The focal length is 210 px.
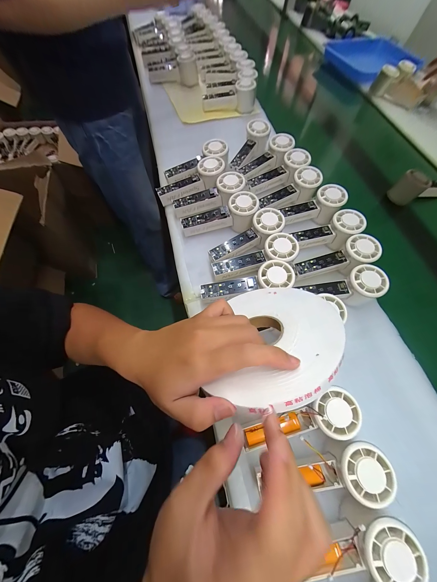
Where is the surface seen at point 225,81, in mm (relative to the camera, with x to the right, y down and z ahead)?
(20, -657, 650)

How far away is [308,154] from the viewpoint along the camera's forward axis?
0.456 m

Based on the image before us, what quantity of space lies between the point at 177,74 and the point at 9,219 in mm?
677

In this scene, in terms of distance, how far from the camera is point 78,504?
0.781 ft

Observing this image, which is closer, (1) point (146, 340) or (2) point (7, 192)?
(1) point (146, 340)

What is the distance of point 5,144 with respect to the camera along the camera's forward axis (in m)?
1.044

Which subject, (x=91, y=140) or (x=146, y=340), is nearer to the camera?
(x=146, y=340)

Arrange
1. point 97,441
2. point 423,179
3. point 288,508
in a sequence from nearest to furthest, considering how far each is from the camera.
point 288,508
point 97,441
point 423,179

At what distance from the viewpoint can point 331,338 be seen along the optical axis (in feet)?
0.559

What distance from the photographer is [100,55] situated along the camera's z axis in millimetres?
422

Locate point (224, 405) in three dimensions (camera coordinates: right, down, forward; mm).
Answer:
(5, 84, 153)

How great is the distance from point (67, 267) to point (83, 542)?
3.583 feet

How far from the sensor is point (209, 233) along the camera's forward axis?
42.7 centimetres

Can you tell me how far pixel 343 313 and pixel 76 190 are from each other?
118.0cm

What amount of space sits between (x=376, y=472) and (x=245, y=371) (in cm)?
21.2

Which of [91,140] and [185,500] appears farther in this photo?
[91,140]

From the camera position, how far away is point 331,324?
0.595 ft

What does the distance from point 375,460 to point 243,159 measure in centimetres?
57.4

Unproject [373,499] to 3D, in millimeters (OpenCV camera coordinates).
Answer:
(166, 222, 221)

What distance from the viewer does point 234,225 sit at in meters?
0.420

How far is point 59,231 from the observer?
1017mm

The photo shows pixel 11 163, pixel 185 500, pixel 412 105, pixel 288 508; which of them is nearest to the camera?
pixel 288 508

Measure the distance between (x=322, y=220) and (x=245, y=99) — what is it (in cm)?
46.6
